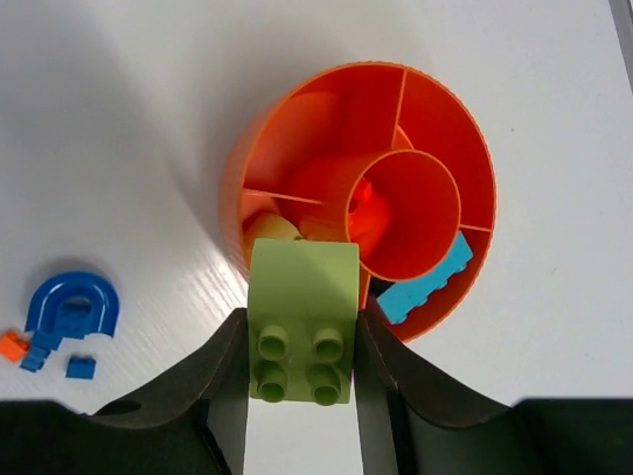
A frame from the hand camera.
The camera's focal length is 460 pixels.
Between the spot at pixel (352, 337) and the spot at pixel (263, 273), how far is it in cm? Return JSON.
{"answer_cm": 3.2}
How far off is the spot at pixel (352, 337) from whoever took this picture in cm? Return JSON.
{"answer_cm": 13.2}
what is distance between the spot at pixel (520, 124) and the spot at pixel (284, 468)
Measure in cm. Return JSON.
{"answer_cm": 33.0}
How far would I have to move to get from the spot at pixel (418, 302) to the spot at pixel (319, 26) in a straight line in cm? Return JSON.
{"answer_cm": 19.3}
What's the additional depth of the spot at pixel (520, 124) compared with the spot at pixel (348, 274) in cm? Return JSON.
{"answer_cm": 24.4}
